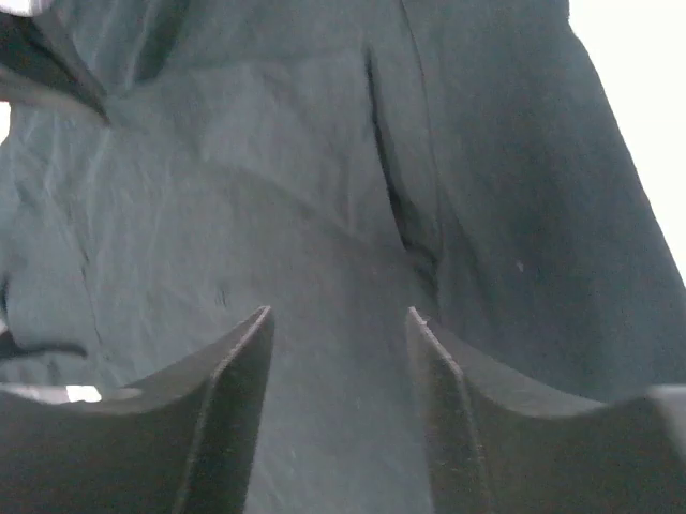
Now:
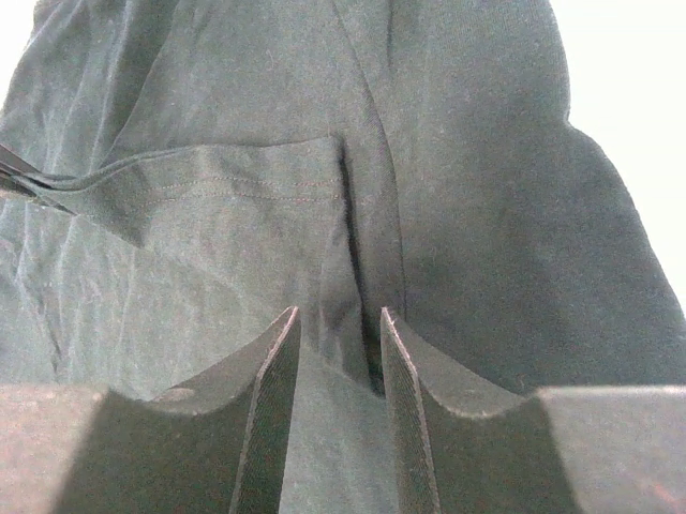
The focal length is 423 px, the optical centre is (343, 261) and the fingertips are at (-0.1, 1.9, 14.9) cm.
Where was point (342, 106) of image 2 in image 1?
[375, 22]
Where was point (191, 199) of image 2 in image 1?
[239, 110]
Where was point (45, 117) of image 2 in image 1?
[75, 34]
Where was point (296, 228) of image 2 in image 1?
[327, 127]
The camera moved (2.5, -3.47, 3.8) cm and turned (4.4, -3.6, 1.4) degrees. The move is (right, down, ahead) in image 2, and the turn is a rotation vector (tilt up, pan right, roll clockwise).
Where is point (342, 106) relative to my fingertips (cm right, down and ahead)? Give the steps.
In image 1: (375, 22)
Lens distortion: small
Without the rotation = (375, 22) rotated by (-4.4, 3.6, -1.4) degrees = (395, 61)
Parallax in x = 395 - 342 = 53 px
Pixels from centre = 395 - 343 = 52 px
Depth = (focal length * move right - pixels from centre * move ahead) / parallax = (423 * 2.5 - 52 * 3.8) / 53 = (1057.5 - 197.6) / 53 = 859.9 / 53 = 16.2 cm
Right of the camera = (x - centre x) * depth / focal length = (342 - 343) * 16.2 / 423 = 0.0 cm
Down from the camera = (y - centre y) * depth / focal length = (106 - 261) * 16.2 / 423 = -5.9 cm
Offset = (right, down, depth) - fingertips = (0.0, -5.9, 16.2) - (-0.1, 1.9, 14.9) = (0.1, -7.8, 1.3) cm
Between the fingers? no
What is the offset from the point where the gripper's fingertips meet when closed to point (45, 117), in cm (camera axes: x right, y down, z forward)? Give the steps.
In image 1: (75, 34)
Lens distortion: small
Without the rotation = (75, 34) rotated by (-4.4, 3.6, -1.4) degrees = (115, 87)
Parallax in x = 115 - 45 = 70 px
Pixels from centre = 115 - 343 = -228 px
Depth = (focal length * move right - pixels from centre * move ahead) / parallax = (423 * 2.5 - (-228) * 3.8) / 70 = (1057.5 - (-866.4)) / 70 = 1923.9 / 70 = 27.5 cm
Right of the camera ≈ -19.7 cm
Down from the camera ≈ -9.6 cm
Offset = (right, down, depth) - fingertips = (-19.7, -9.6, 27.5) - (-0.1, 1.9, 14.9) = (-19.6, -11.5, 12.6) cm
Between the fingers? no
